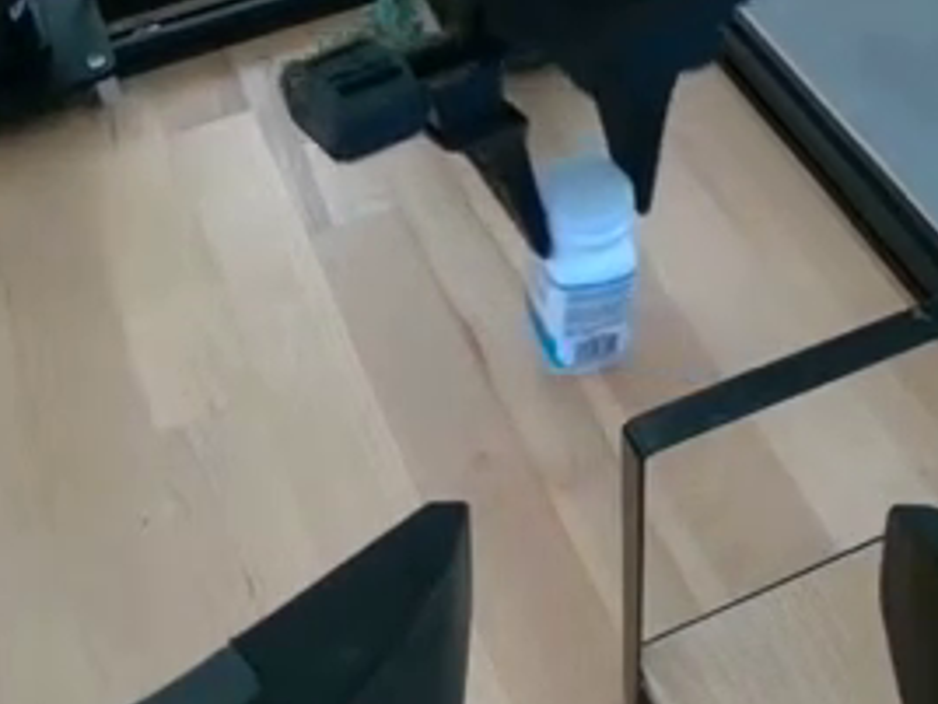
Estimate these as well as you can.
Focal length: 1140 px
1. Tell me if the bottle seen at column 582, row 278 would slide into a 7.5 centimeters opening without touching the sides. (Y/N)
Y.
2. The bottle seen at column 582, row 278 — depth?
44.4 centimeters.
